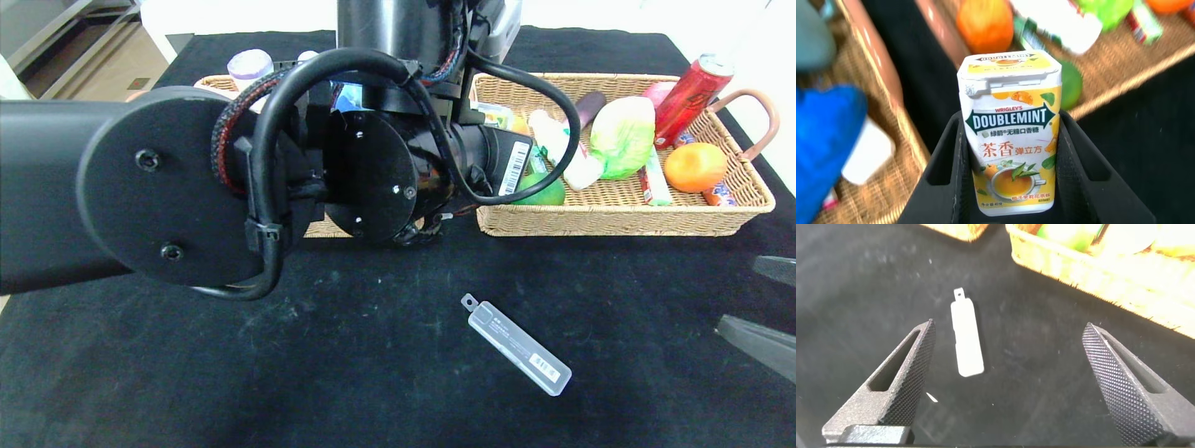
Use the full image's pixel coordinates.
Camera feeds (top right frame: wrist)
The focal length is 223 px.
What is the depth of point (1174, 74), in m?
0.34
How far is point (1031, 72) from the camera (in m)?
0.09
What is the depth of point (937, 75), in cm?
30.2
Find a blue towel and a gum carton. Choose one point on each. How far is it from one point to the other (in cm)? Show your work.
Blue towel: pixel (812, 151), depth ≈ 20.7 cm
Gum carton: pixel (1011, 130), depth ≈ 9.6 cm
Difference in the image plane ≈ 17.8 cm
Depth difference = 20.7 - 9.6 = 11.1 cm
Distance = sqrt(difference in the image plane^2 + depth difference^2) = sqrt(17.8^2 + 11.1^2) = 21.0 cm
